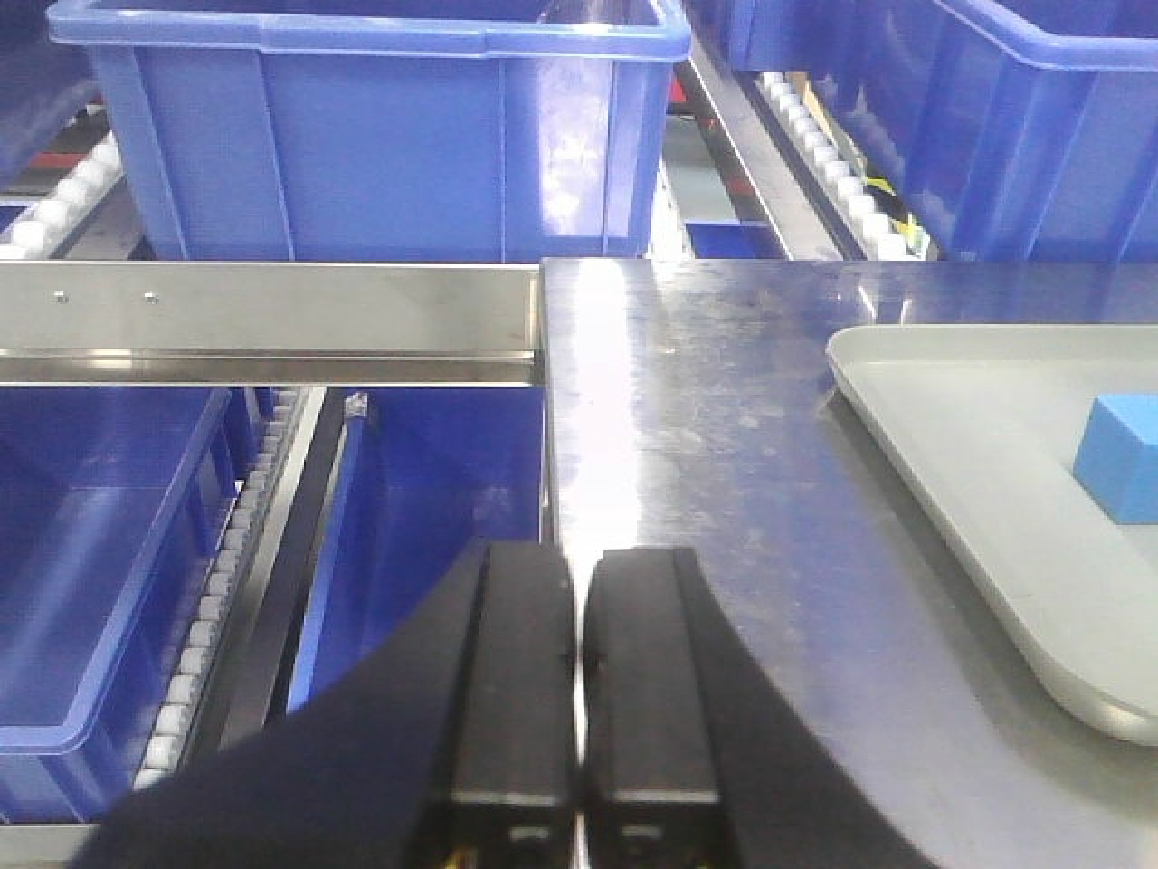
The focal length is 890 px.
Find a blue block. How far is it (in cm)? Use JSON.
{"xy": [1115, 466], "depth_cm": 32.8}
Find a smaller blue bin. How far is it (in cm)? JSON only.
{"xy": [440, 471], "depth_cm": 115.7}
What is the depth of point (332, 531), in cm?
90.7
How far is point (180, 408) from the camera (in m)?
1.09
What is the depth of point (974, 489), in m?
0.35
